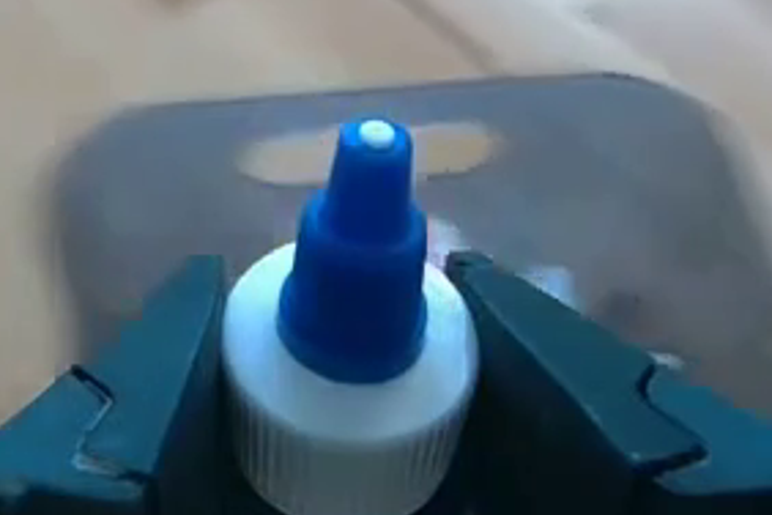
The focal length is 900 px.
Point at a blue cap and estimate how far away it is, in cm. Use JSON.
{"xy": [349, 294], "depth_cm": 8.1}
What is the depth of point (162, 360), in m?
0.077
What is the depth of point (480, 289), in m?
0.097
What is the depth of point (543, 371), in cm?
7.9
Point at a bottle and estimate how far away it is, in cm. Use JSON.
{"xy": [349, 352], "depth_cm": 8.3}
